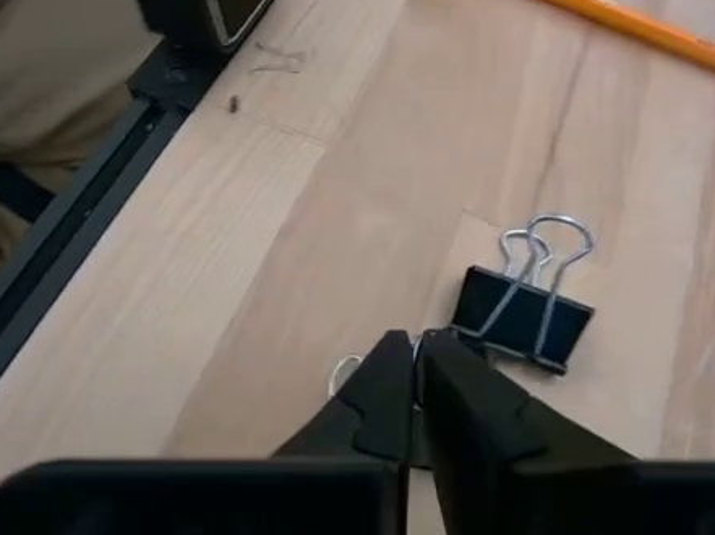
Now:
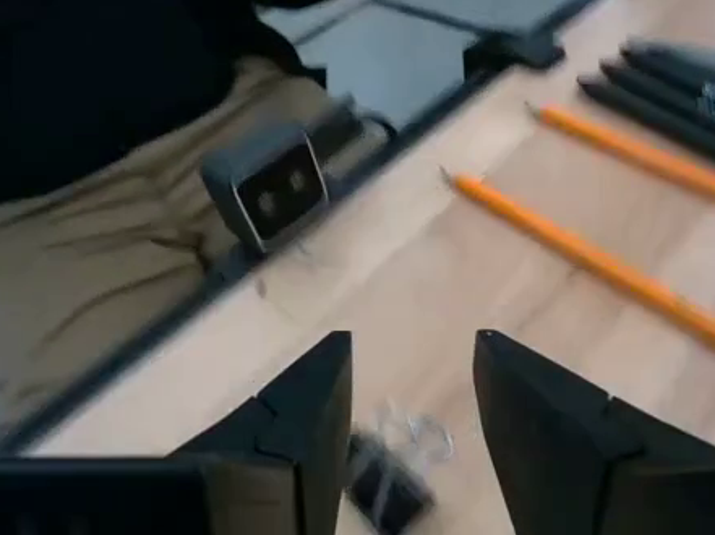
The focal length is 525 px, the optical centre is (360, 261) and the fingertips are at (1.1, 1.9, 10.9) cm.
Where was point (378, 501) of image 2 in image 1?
[542, 332]
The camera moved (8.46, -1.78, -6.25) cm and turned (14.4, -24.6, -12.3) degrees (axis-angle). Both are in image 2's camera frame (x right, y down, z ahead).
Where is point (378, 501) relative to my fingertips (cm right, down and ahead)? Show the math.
Match in image 1: (542, 332)
Lens distortion: small
Without the rotation = (542, 332) rotated by (-14.4, 24.6, 12.3) degrees = (850, 609)
Parallax in x = 850 - 378 = 472 px
Pixels from centre = 850 - 360 = 490 px
Depth = (focal length * move right - pixels from centre * move ahead) / parallax = (525 * 8.46 - 490 * (-6.25)) / 472 = (4441.5 - (-3062.5)) / 472 = 7504 / 472 = 15.9 cm
Right of the camera = (x - centre x) * depth / focal length = (378 - 360) * 15.9 / 525 = 0.5 cm
Down from the camera = (y - centre y) * depth / focal length = (501 - 261) * 15.9 / 525 = 7.3 cm
Offset = (right, down, depth) - fingertips = (0.5, 7.3, 15.9) - (1.1, 1.9, 10.9) = (-0.6, 5.4, 5.0) cm
Is that point where the fingertips would close? no
